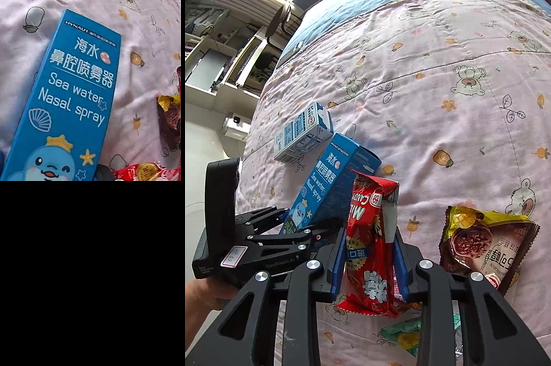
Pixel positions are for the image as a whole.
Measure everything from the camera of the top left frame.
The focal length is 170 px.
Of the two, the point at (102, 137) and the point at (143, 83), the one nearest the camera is the point at (102, 137).
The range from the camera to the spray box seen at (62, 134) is 8.2 cm.
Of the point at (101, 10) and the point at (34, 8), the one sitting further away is the point at (101, 10).
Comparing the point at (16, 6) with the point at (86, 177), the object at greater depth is the point at (16, 6).
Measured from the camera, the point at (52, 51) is 9.4 cm away.
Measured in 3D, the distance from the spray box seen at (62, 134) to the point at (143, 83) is 14.6 cm.
